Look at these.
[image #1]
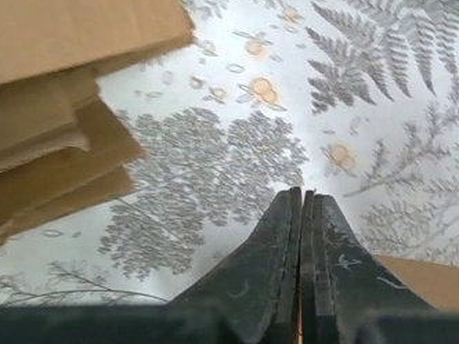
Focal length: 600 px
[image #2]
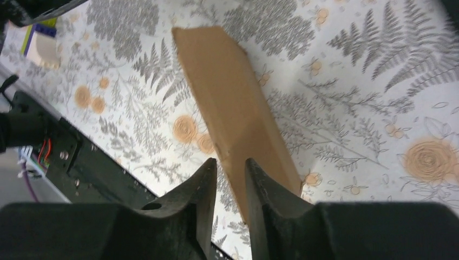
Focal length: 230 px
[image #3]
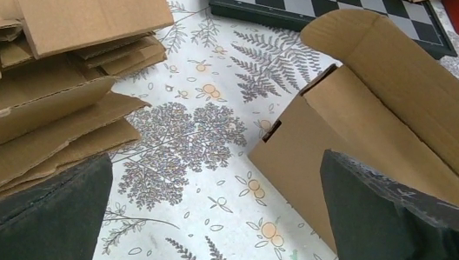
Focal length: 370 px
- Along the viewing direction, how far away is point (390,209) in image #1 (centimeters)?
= 34.3
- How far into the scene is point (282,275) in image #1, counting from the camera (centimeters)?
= 9.1
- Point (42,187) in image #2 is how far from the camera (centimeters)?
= 45.4
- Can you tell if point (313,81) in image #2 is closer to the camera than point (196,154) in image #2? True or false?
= true
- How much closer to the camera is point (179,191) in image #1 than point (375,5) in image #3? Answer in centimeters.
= 13.5
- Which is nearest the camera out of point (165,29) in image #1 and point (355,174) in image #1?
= point (165,29) in image #1
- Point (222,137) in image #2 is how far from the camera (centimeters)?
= 17.9
